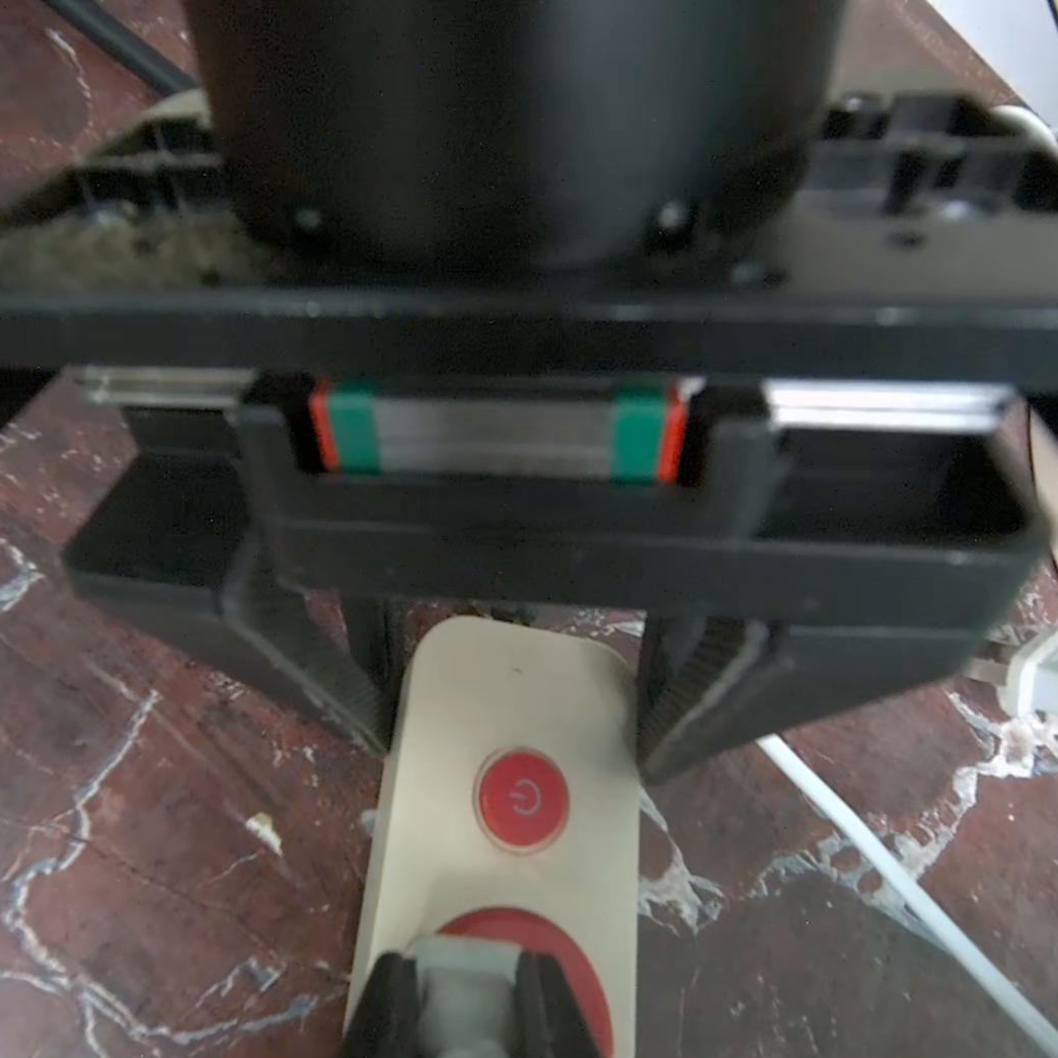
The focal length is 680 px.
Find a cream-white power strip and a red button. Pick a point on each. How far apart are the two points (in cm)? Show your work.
Cream-white power strip: at (509, 715), depth ≈ 12.7 cm
Red button: at (522, 797), depth ≈ 12.2 cm
Difference across the image ≈ 1.3 cm
Depth difference = 12.7 - 12.2 = 0.5 cm
Total distance = √(difference across the image² + depth difference²) = √(1.3² + 0.5²) = 1.4 cm
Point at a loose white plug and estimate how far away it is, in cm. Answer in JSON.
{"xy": [1056, 675], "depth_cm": 19.0}
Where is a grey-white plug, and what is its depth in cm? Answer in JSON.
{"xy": [471, 1037], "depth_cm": 7.8}
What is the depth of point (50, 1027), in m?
0.121
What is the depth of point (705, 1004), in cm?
16.3
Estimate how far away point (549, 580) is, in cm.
6.3
